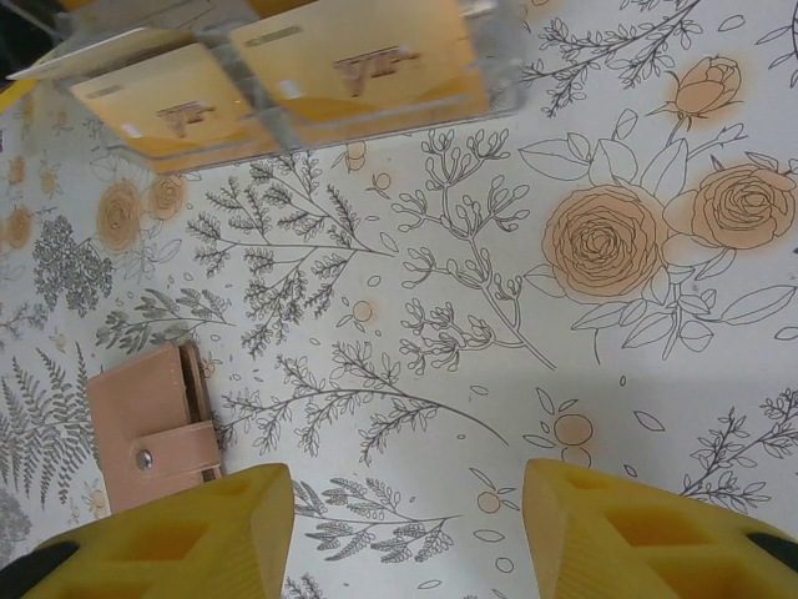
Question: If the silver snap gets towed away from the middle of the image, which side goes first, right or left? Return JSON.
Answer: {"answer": "left"}

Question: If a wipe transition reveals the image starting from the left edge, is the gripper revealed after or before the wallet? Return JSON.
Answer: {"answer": "after"}

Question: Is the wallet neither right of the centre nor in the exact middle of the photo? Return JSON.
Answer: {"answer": "yes"}

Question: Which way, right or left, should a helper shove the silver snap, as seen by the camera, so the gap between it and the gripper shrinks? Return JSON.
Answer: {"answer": "right"}

